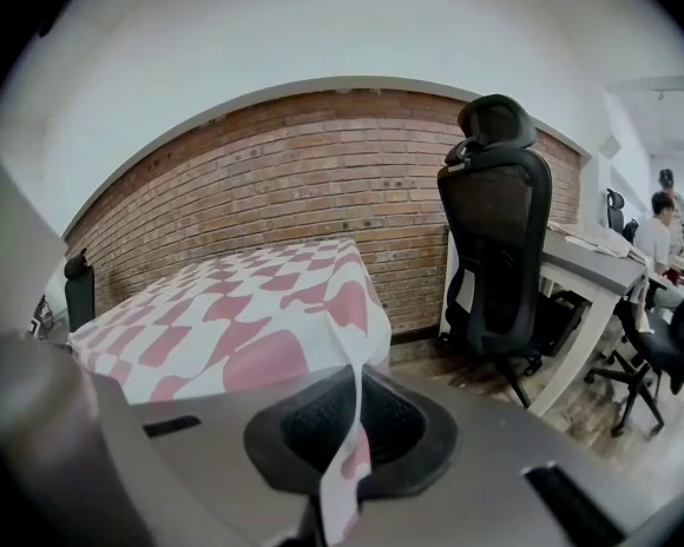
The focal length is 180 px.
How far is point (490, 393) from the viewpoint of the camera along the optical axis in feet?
2.093

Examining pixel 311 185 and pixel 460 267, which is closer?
pixel 460 267

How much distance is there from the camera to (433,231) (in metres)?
0.866

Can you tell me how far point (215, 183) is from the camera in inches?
30.03

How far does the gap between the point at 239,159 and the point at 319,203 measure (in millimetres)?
455

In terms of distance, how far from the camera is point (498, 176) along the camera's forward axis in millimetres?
315

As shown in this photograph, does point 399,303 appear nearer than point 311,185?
No

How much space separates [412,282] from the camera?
0.965 m

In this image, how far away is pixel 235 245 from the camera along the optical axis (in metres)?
0.874

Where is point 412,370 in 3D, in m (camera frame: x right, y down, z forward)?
(0.402, 0.572, 0.913)

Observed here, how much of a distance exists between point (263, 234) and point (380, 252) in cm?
60.1

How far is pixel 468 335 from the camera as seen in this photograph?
22.20 inches

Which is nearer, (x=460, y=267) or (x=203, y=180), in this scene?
(x=460, y=267)

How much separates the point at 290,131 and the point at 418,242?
0.835 m

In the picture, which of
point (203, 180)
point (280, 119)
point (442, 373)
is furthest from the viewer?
point (442, 373)

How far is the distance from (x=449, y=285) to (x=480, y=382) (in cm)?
57.8

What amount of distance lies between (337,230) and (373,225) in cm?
17.6

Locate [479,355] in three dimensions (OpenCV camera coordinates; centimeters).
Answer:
(51.9, 31.5, 52.9)

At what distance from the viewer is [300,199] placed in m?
0.808

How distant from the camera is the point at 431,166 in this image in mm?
754

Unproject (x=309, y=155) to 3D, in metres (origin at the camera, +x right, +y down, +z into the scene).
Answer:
(-0.157, -0.546, 0.739)

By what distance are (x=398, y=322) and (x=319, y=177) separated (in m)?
0.931

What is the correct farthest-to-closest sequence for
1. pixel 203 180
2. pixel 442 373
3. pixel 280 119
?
pixel 442 373 > pixel 203 180 > pixel 280 119
